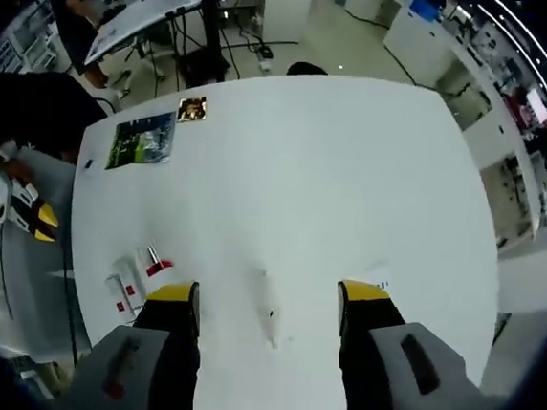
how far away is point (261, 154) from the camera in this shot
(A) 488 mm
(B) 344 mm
B
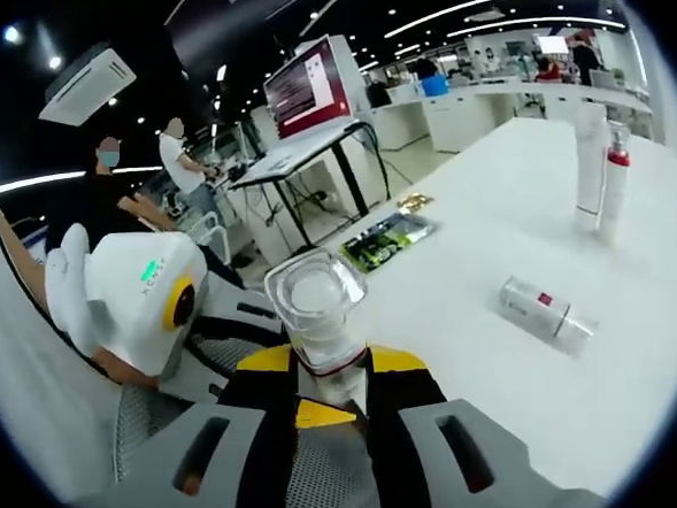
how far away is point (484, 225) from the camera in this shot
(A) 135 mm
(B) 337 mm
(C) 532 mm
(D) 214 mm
B
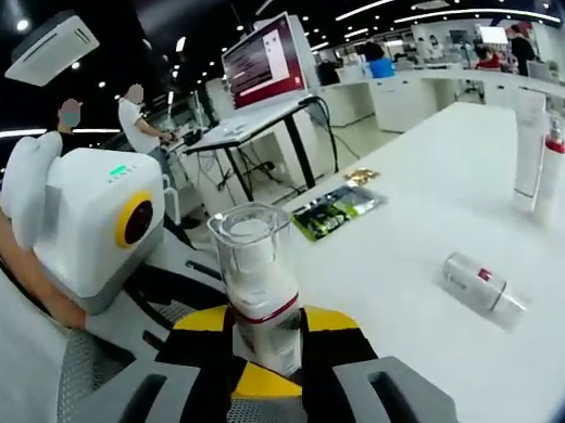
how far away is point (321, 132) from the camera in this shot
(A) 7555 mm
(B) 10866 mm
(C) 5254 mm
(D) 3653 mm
D
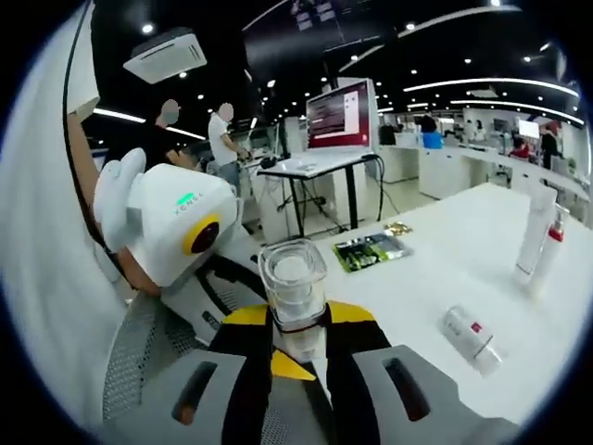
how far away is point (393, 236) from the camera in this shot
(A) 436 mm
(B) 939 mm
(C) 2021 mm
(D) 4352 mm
A
